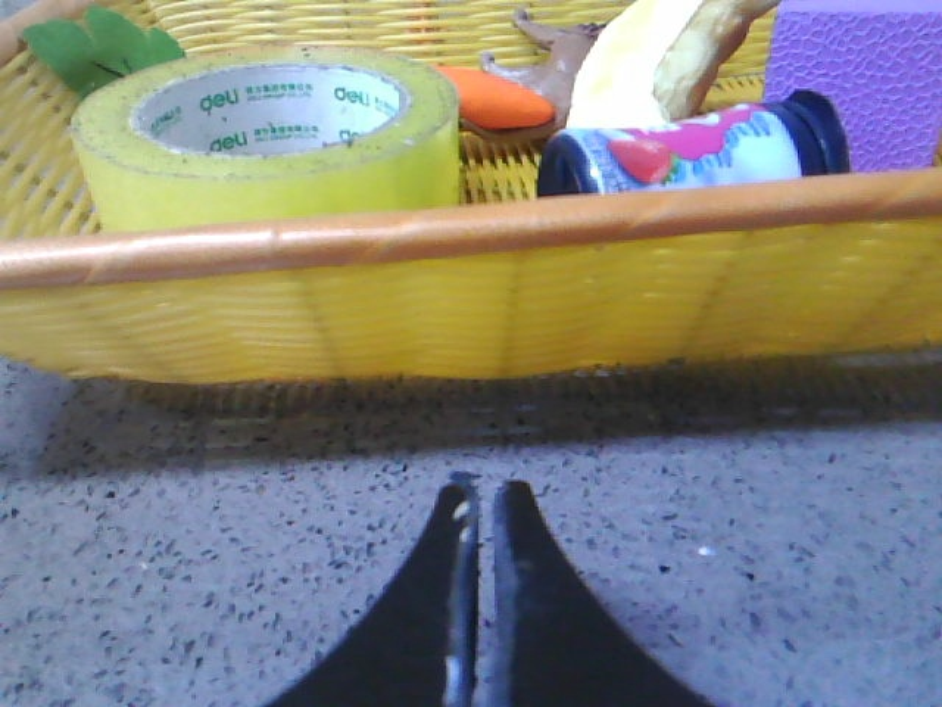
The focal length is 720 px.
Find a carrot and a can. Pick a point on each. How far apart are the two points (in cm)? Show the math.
Carrot: pixel (495, 100), depth ≈ 29.9 cm
Can: pixel (692, 139), depth ≈ 20.1 cm
Difference across the image ≈ 6.8 cm
Depth difference = 29.9 - 20.1 = 9.8 cm
Total distance = √(difference across the image² + depth difference²) = √(6.8² + 9.8²) = 11.9 cm
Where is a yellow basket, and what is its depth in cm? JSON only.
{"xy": [440, 310], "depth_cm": 15.3}
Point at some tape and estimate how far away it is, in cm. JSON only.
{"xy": [264, 133], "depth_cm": 26.1}
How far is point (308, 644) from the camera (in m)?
0.14
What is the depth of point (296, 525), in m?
0.16
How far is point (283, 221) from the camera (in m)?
0.13
